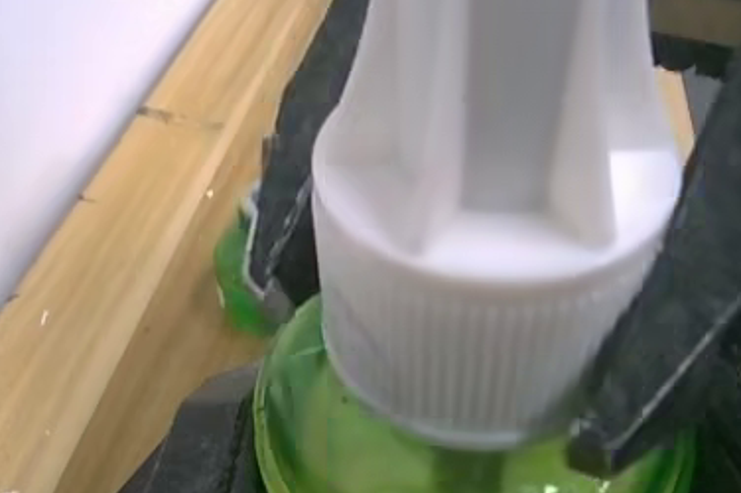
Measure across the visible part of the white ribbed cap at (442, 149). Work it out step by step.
Real size ≈ 2.6 cm
Endpoints: (316, 149), (674, 149)
Size in the image = 674 − 316 = 358 px
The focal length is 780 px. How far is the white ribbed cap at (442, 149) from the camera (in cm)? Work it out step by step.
Depth = focal length × real size ÷ size in the image = 780 × 2.6 ÷ 358 = 5.7 cm
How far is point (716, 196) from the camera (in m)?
0.062
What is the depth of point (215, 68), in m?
0.432
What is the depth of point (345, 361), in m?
0.063
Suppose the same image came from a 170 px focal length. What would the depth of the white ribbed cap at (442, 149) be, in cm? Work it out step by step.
Depth = focal length × real size ÷ size in the image = 170 × 2.6 ÷ 358 = 1.2 cm
